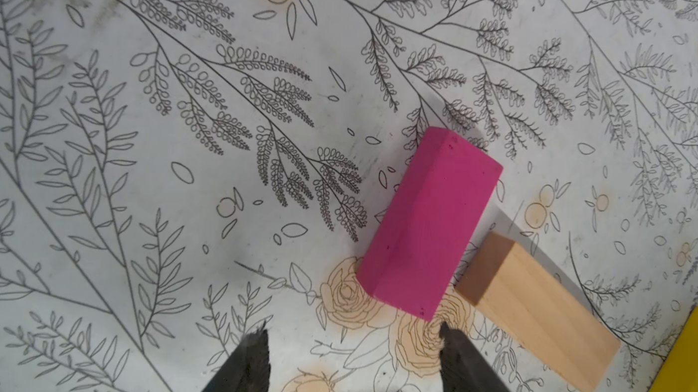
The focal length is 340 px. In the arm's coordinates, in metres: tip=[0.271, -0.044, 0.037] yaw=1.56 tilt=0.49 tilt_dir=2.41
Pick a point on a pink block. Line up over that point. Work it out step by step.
Pink block: pixel (411, 261)
Spot straight below the gripper: (320, 293)
Offset right in the picture ≈ 0.029 m
Offset up in the picture ≈ 0.012 m
Picture right, in the arm's axes = (cos(yaw), sin(yaw)) = (cos(1.56), sin(1.56)) = (0.011, 1.000)
Picture up, in the arm's axes = (-sin(yaw), cos(yaw)) = (-1.000, 0.011)
Move = offset right × picture right + offset up × picture up = 0.029 × (0.011, 1.000) + 0.012 × (-1.000, 0.011) = (-0.012, 0.029) m
New position = tip + move = (0.271, -0.044) + (-0.012, 0.029) = (0.259, -0.015) m
Distance to move = √((-0.012)² + 0.029²) = 0.031 m
Already lined up (within 0.02 m)? 0.031 ≥ 0.02, so no
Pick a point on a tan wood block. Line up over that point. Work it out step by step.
Tan wood block: pixel (507, 284)
Spot straight below the gripper: (320, 293)
Offset right in the picture ≈ 0.072 m
Offset up in the picture ≈ -0.003 m
Picture right, in the arm's axes = (cos(yaw), sin(yaw)) = (cos(1.56), sin(1.56)) = (0.011, 1.000)
Picture up, in the arm's axes = (-sin(yaw), cos(yaw)) = (-1.000, 0.011)
Move = offset right × picture right + offset up × picture up = 0.072 × (0.011, 1.000) + (-0.003) × (-1.000, 0.011) = (0.004, 0.072) m
New position = tip + move = (0.271, -0.044) + (0.004, 0.072) = (0.275, 0.028) m
Distance to move = √(0.004² + 0.072²) = 0.072 m
Already lined up (within 0.02 m)? 0.072 ≥ 0.02, so no
